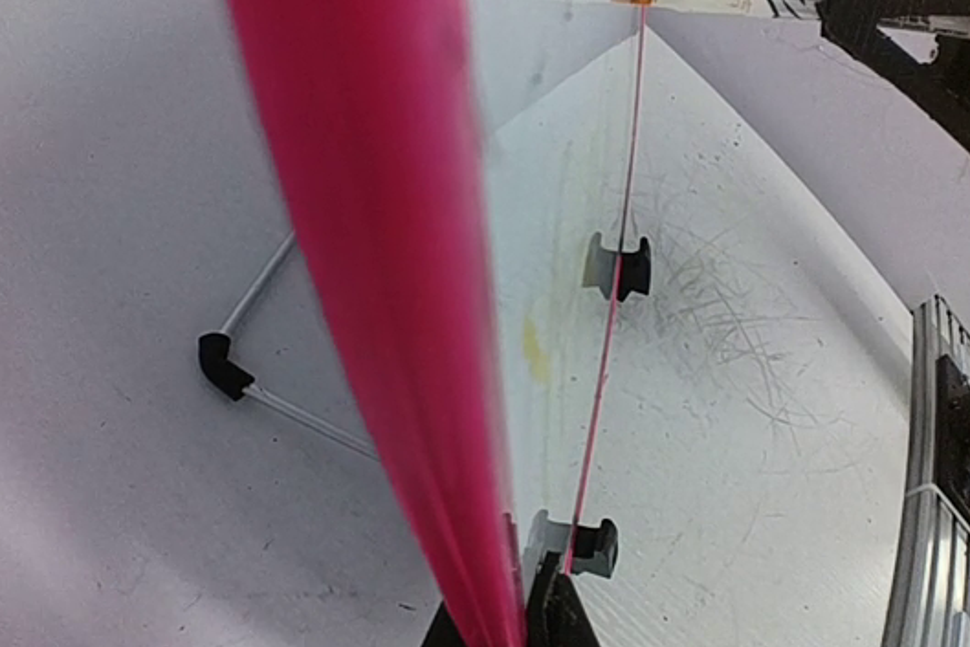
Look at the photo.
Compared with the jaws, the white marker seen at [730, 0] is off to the right.
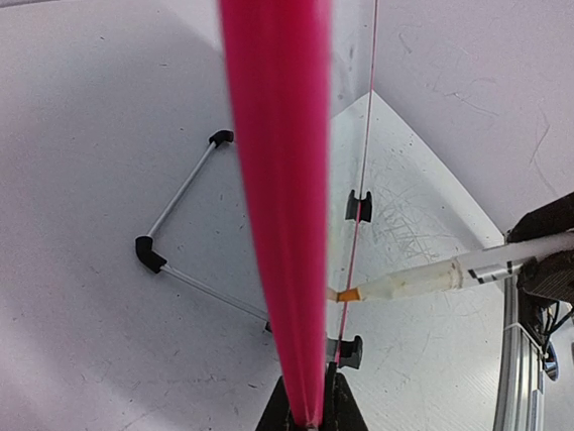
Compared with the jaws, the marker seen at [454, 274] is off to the right.
